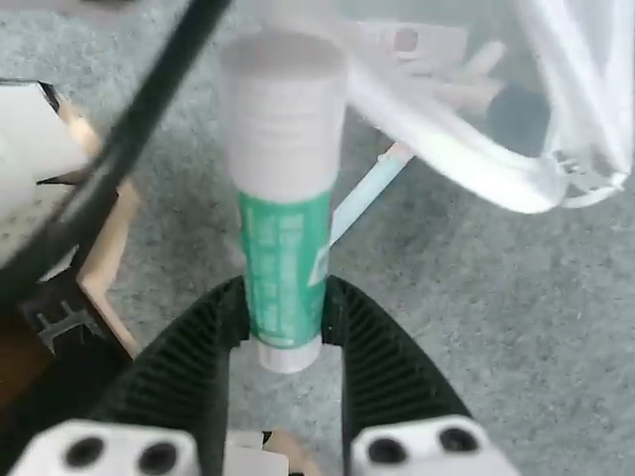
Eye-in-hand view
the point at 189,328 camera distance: 4.3 inches.
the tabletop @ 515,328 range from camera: 10.6 inches.
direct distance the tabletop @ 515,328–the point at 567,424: 3.1 inches.
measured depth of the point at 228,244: 9.8 inches.
